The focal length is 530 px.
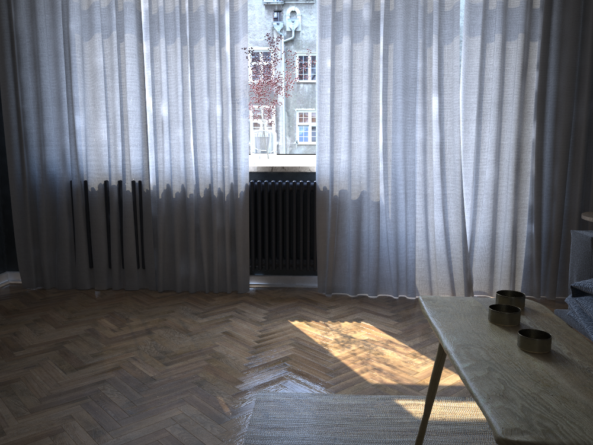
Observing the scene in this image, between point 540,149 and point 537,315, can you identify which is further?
point 540,149

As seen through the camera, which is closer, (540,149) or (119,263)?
(540,149)

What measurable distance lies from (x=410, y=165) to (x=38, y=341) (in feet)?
7.56

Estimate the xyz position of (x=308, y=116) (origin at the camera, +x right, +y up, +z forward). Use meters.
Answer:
(0.09, 0.74, 3.71)

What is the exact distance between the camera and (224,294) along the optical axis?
11.4ft

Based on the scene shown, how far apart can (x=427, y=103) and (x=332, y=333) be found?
151 centimetres

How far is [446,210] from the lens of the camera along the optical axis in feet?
10.7

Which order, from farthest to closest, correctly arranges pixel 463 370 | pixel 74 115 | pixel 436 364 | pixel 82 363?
pixel 74 115
pixel 82 363
pixel 436 364
pixel 463 370

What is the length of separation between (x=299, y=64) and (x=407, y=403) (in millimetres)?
2276

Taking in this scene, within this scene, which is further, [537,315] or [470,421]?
[470,421]

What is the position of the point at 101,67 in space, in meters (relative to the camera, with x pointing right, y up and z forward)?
(-1.25, 1.00, 3.40)

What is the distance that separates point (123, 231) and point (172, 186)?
0.45 meters

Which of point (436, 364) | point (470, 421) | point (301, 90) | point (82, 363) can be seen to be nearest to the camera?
point (436, 364)

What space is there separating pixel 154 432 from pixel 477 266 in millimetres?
2361

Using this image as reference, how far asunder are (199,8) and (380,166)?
1488 mm

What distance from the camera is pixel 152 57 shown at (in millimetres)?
3286

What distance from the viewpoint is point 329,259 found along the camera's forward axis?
3399mm

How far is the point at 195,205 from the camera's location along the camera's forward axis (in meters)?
3.45

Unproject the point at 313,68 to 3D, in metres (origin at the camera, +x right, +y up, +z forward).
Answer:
(0.12, 1.07, 3.66)

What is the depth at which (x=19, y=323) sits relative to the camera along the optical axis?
2.89 meters

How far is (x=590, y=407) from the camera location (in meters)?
0.82

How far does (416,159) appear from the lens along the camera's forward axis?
130 inches

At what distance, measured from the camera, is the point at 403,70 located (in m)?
3.24
